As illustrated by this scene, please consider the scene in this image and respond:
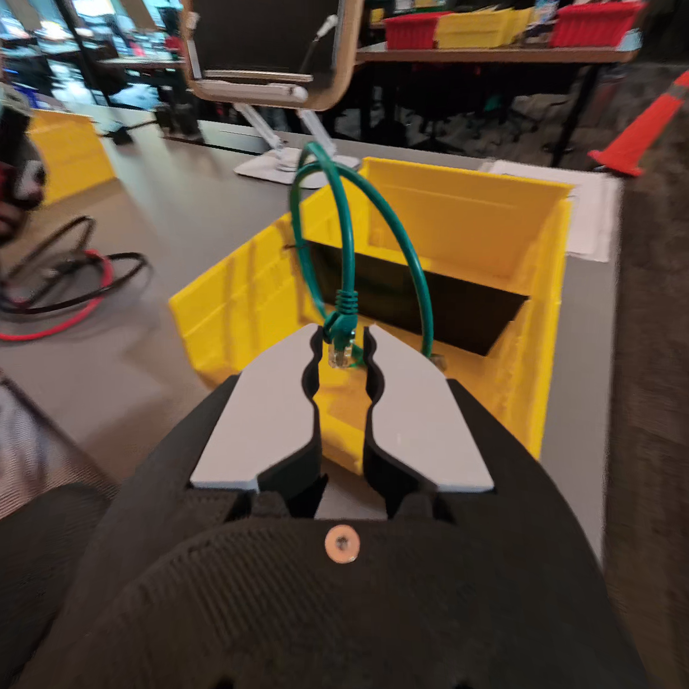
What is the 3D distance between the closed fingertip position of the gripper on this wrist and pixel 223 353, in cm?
12.7

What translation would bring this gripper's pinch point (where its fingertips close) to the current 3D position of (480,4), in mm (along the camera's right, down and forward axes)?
(909, -2268, 1789)

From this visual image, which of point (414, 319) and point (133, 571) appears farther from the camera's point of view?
point (414, 319)

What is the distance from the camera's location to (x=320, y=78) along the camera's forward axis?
1.318 feet

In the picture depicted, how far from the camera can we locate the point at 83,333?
1.033 feet

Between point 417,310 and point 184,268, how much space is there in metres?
0.31

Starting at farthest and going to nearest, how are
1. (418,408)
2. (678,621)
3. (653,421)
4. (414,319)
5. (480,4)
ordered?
(480,4)
(653,421)
(678,621)
(414,319)
(418,408)

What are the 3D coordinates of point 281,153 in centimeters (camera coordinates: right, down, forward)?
(-13.8, -42.0, 63.5)

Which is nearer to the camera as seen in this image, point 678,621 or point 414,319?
point 414,319

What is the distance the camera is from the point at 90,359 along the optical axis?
0.29m

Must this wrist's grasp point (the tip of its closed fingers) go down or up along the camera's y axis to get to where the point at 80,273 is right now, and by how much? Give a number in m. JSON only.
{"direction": "up", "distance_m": 0.089}

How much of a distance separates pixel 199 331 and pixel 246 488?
6.65 inches

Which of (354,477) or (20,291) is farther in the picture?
(20,291)

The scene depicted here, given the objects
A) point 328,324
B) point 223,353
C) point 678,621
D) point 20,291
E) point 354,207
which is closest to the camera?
point 328,324

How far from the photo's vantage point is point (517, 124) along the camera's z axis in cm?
289.2

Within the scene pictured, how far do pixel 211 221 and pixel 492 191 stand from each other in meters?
0.41

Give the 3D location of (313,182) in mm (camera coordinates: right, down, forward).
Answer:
(-58, -305, 542)

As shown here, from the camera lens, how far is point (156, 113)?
2.616ft

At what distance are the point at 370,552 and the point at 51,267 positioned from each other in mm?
551

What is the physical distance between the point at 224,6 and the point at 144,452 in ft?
2.06

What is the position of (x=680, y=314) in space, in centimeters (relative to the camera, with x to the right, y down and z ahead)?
(145.9, -12.9, 125.7)

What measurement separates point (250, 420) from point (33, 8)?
461.5cm

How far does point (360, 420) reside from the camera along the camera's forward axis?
23.3cm

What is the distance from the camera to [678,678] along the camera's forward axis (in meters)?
0.61

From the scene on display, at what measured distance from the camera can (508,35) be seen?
128.4cm

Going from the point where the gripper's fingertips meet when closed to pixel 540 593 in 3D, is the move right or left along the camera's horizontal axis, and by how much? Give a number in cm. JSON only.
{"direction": "right", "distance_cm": 3.1}

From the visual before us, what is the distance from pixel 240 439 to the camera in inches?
2.89
